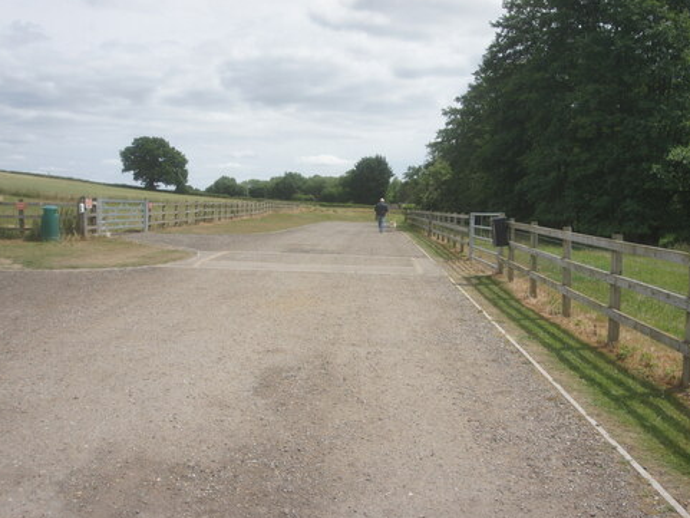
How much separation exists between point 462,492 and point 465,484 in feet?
0.40

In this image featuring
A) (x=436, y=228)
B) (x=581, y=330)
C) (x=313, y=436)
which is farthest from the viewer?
(x=436, y=228)

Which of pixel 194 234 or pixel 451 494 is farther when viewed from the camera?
pixel 194 234

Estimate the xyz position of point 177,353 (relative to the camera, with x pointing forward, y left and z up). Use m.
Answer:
(6.61, 1.79, -1.01)

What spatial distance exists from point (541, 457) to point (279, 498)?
1.81m

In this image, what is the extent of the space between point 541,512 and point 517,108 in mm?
33070

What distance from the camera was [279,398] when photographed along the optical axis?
519cm

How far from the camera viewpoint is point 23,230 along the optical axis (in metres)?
21.0

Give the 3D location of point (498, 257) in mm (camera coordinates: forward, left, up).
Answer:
(14024, -3660, 32)

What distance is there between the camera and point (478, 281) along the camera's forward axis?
44.3 feet

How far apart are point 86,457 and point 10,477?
0.42m

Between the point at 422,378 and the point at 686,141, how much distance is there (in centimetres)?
2355

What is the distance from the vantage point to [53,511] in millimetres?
3312

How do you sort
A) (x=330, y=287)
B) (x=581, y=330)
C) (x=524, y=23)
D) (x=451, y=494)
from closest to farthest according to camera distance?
(x=451, y=494)
(x=581, y=330)
(x=330, y=287)
(x=524, y=23)

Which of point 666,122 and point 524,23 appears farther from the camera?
point 524,23

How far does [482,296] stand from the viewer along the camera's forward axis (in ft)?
37.7

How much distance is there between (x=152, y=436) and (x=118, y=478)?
640 mm

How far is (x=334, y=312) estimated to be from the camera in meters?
9.16

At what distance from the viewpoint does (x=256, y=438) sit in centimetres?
431

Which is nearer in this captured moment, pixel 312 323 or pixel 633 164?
pixel 312 323

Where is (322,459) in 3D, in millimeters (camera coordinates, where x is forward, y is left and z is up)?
(3955, 144, -1307)

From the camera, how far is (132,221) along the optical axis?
26.6 metres

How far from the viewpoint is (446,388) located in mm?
5559
